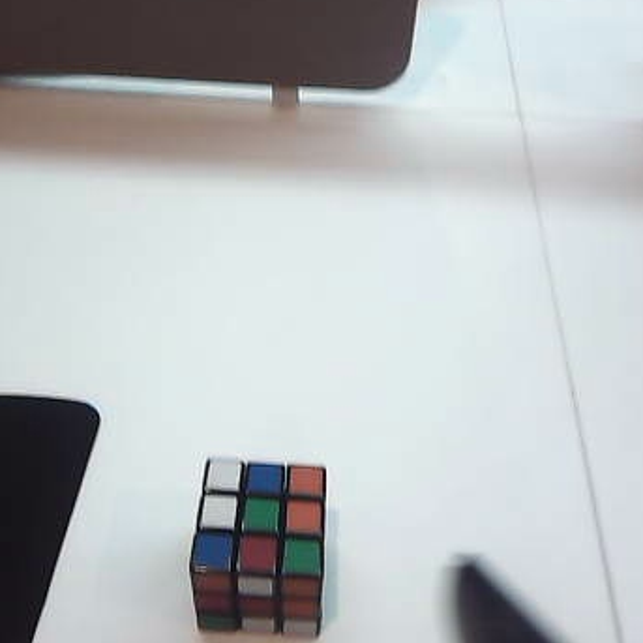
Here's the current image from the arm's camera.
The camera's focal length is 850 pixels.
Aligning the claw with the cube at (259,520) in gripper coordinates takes 1 centimetre right and 22 centimetres down.
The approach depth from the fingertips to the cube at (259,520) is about 20 centimetres.
